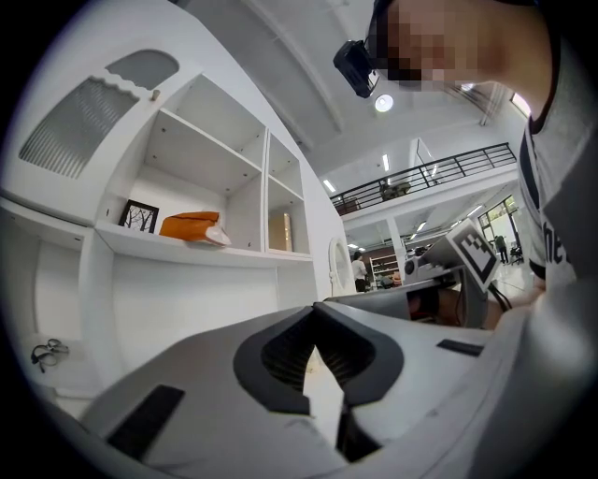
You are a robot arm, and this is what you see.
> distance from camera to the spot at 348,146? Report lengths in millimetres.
3605 mm
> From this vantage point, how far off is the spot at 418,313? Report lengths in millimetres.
94 mm
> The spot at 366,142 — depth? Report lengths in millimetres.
3418 mm
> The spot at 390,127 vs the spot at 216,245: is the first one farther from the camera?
yep
